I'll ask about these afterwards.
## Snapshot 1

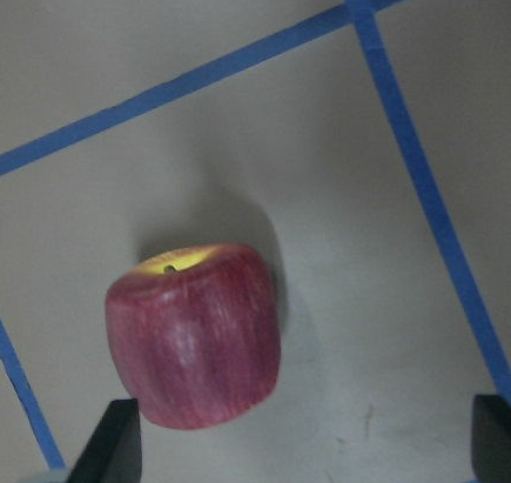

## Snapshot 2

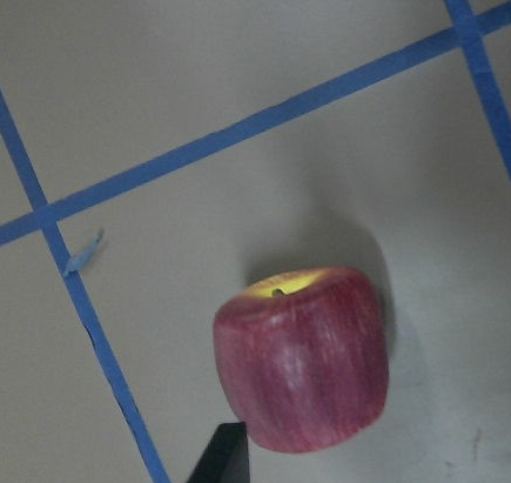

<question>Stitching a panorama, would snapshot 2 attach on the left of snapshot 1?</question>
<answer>yes</answer>
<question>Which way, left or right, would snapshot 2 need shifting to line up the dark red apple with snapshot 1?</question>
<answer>left</answer>
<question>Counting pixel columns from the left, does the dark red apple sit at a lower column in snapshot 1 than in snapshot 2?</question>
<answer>yes</answer>
